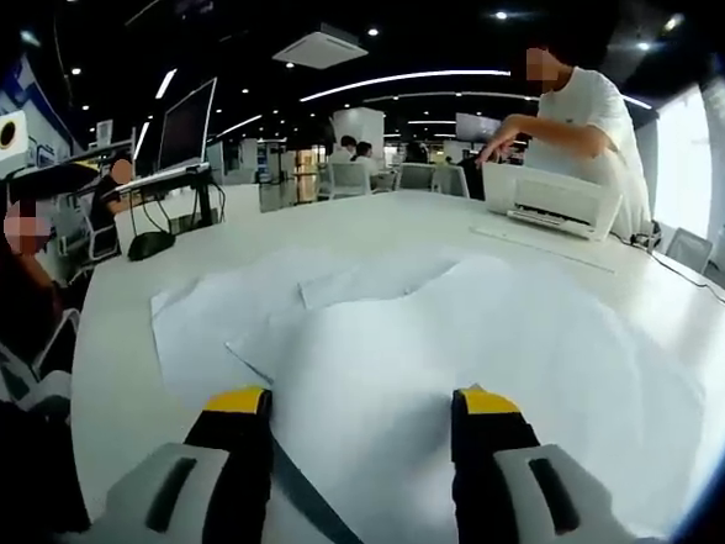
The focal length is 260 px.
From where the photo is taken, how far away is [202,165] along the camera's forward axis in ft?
1.65

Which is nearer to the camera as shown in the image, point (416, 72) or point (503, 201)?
point (503, 201)

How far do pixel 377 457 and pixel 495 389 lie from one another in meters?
0.07

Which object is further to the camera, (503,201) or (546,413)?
(503,201)

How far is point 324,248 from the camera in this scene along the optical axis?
0.33m

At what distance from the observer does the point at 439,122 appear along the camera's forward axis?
460.7 cm

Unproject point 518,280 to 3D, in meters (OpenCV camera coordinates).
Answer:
(0.171, 0.009, 0.248)

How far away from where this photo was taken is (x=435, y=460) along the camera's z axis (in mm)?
83

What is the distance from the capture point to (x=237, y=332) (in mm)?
164

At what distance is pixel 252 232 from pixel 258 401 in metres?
0.38

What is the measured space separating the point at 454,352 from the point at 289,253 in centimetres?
23.5

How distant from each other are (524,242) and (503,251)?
0.323ft

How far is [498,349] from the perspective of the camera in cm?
14.8

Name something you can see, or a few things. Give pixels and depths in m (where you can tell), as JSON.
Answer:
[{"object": "papers", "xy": [458, 333], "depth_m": 0.166}, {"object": "monitor", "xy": [185, 131], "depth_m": 0.519}, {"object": "white desk", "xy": [386, 228], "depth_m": 0.434}, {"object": "white printer", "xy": [550, 205], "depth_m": 0.567}, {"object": "white shirt", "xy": [588, 110]}]

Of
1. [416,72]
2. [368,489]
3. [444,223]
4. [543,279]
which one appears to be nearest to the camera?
[368,489]

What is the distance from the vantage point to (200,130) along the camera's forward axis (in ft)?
1.59

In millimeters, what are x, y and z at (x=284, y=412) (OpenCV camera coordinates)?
(-33, 60, 95)

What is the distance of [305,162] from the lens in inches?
183.88
